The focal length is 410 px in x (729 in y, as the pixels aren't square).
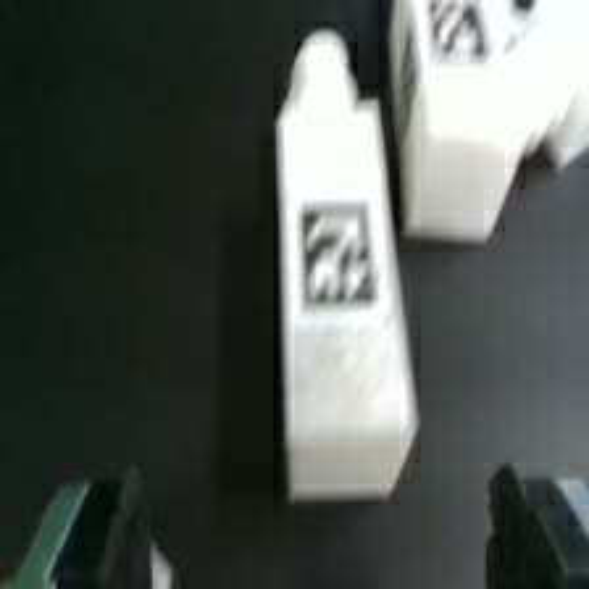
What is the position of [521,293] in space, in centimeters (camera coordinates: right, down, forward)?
(7.9, 0.1, 14.8)

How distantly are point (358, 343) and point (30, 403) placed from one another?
0.346ft

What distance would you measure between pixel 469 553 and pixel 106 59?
6.93 inches

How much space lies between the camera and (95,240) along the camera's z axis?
152 mm

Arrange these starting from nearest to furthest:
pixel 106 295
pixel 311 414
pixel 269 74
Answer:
pixel 311 414
pixel 106 295
pixel 269 74

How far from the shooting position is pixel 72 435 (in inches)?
5.14

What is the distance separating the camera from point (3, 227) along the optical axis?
0.15m

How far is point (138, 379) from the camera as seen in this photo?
0.447 feet

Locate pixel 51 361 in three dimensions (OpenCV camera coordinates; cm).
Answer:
(-8.2, 1.3, 13.8)

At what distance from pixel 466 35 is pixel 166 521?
0.13 m

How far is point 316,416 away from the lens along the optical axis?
10.2 centimetres

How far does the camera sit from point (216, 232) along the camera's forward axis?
154 millimetres

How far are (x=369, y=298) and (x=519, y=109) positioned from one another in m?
0.07

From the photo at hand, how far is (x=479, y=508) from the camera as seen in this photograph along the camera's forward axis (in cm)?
12.5

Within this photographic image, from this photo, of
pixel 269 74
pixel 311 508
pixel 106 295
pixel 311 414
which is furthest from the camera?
pixel 269 74

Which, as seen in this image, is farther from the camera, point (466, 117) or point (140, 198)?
point (140, 198)

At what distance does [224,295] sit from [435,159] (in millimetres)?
76

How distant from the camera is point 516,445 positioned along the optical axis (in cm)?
13.1

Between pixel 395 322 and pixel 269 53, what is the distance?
0.343 ft

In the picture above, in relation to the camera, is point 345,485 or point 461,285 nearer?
point 345,485

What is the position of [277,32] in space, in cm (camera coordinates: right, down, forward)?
(-1.0, -6.5, 18.7)

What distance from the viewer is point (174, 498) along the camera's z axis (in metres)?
0.12

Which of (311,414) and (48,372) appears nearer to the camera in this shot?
(311,414)
